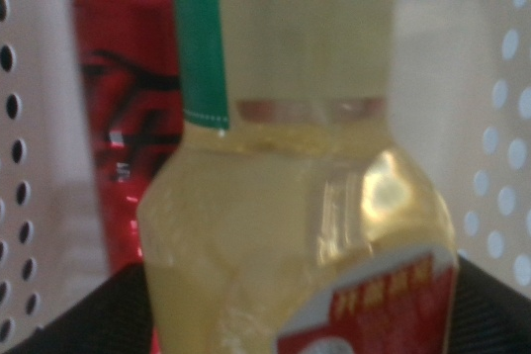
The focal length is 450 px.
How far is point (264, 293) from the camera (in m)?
0.101
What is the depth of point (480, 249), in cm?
20.5
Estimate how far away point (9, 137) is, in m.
0.178
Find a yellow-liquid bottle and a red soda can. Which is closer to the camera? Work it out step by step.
Yellow-liquid bottle: pixel (298, 199), depth ≈ 15.6 cm
Red soda can: pixel (125, 119), depth ≈ 19.5 cm
Depths: 15.6 < 19.5
Answer: yellow-liquid bottle
